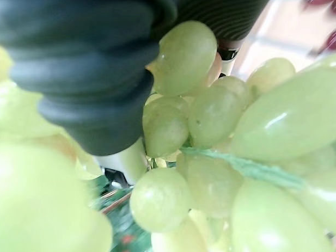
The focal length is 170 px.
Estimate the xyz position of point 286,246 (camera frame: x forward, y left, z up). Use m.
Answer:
(0.052, -0.036, -0.037)

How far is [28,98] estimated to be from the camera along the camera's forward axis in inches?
2.25

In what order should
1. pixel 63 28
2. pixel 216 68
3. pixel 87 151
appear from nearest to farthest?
pixel 63 28 < pixel 87 151 < pixel 216 68

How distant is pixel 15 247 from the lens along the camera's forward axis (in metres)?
0.058

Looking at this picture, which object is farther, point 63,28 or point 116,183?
point 116,183

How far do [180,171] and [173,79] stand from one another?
4.2cm

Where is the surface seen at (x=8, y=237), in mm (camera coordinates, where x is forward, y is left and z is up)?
(59, 60, -42)

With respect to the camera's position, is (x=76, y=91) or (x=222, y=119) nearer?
(x=76, y=91)

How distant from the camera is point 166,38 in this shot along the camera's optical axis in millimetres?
67

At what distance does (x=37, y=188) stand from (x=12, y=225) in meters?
0.014

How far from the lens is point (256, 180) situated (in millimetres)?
67

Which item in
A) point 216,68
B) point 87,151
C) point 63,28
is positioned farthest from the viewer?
point 216,68

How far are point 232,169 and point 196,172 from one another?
15 mm

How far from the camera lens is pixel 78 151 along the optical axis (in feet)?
0.268

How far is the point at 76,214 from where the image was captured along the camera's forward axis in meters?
0.075

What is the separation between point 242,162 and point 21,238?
0.087 metres

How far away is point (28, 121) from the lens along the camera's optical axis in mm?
61

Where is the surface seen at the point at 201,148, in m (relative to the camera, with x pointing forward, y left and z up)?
(0.079, -0.016, -0.011)

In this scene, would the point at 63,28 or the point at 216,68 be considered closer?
the point at 63,28

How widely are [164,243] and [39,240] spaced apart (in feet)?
0.161

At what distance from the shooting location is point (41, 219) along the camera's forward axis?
0.208ft

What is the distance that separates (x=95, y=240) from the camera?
0.079 metres
